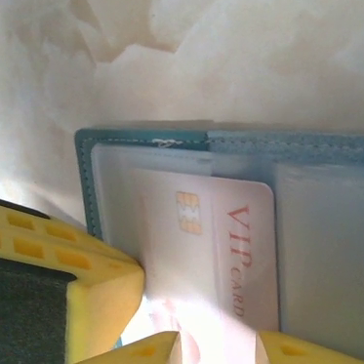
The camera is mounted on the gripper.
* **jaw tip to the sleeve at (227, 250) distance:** 2.5 centimeters
